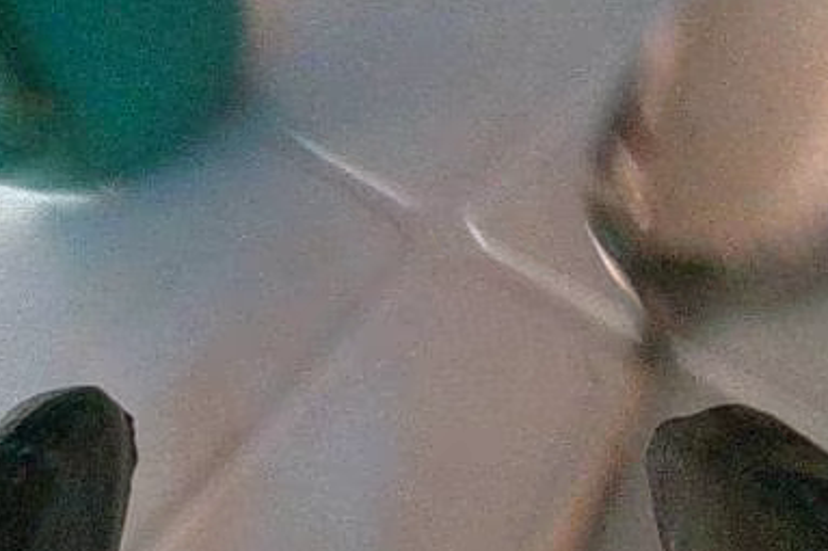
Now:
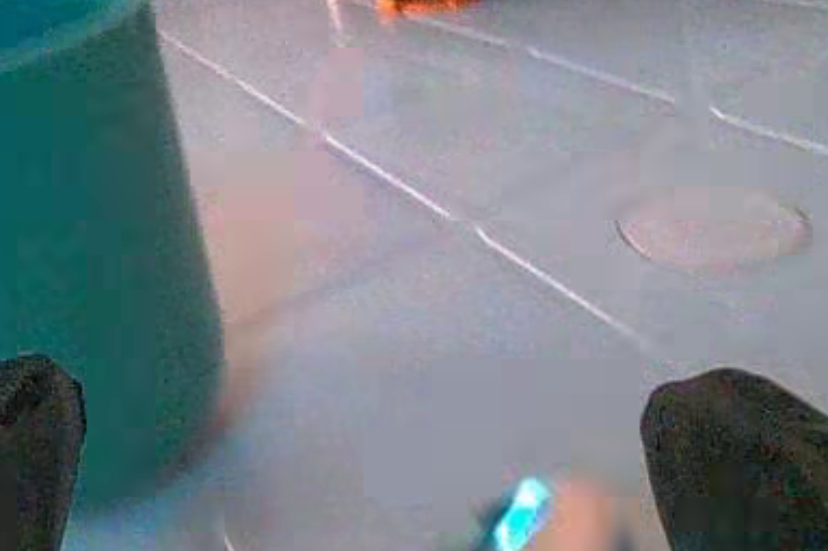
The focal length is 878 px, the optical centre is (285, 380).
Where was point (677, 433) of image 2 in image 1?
on the gripper
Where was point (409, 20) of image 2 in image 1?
out of view
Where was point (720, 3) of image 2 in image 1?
out of view
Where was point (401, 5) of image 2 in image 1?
out of view
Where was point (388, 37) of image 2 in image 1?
out of view
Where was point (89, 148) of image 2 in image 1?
out of view
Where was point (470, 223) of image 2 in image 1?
out of view
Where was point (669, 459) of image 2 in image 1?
on the gripper
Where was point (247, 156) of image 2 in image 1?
out of view
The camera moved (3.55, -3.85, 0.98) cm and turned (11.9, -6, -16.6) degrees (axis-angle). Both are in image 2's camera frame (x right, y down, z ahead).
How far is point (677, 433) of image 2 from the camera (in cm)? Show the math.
In image 1: it moves with the camera, so can't triangulate
Depth by eye ≈ 9.5 cm
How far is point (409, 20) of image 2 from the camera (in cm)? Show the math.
In image 1: out of view, so can't triangulate
Depth by eye ≈ 45.3 cm
